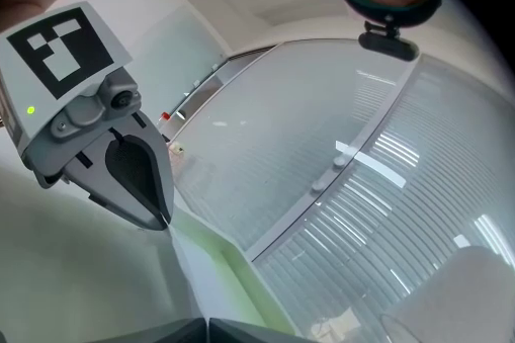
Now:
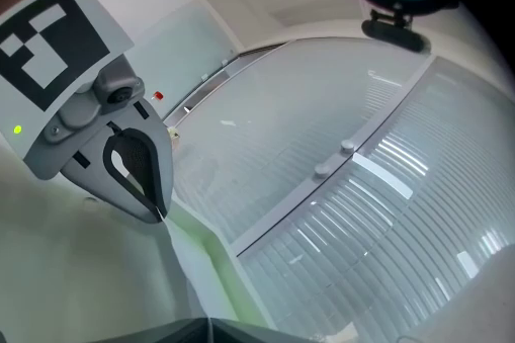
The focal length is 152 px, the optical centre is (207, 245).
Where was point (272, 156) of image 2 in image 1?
[273, 168]
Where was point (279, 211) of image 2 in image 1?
[284, 220]
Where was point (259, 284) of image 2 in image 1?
[272, 280]
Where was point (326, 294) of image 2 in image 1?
[326, 284]
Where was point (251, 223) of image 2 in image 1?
[260, 229]
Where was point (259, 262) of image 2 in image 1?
[270, 262]
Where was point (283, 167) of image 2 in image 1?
[283, 178]
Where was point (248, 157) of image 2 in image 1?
[251, 169]
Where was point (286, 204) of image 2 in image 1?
[289, 214]
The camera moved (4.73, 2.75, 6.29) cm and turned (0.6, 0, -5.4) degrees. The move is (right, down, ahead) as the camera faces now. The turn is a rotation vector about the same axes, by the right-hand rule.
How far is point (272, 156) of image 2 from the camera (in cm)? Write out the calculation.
Match in image 1: (273, 168)
Lens distortion: too large to triangulate
Depth by eye ≈ 36.6 cm
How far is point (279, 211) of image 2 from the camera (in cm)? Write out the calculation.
Match in image 1: (284, 220)
Lens distortion: small
Corrected for the turn = (284, 220) rotated by (-0.6, 0, 5.4) degrees = (286, 229)
Shift in y = 229 - 211 = 18 px
Pixels from centre = 229 - 245 = -16 px
Depth = (focal length * move down - pixels from centre * move ahead) / shift = (152 * 2.75 - (-16) * 6.29) / 18 = (418 - (-100.64)) / 18 = 518.64 / 18 = 28.8 cm
